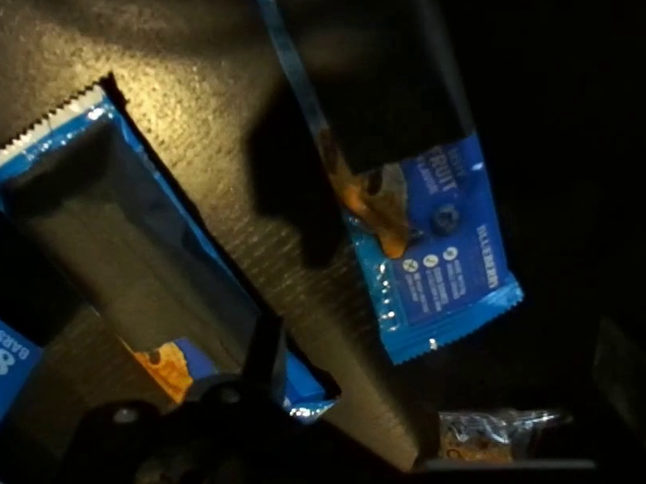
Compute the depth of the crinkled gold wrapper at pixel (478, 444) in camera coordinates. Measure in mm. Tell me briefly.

Along the camera's viewing axis, the crinkled gold wrapper at pixel (478, 444) is 224 mm out.

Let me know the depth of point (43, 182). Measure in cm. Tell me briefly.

In this image, the depth of point (43, 182) is roughly 16.7 cm.

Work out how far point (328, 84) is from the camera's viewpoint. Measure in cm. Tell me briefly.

The depth of point (328, 84) is 16.1 cm.

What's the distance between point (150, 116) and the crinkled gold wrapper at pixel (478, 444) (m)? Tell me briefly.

The Euclidean distance from point (150, 116) to the crinkled gold wrapper at pixel (478, 444) measures 0.169 m.

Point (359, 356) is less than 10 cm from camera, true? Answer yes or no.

no

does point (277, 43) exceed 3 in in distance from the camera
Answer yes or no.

yes

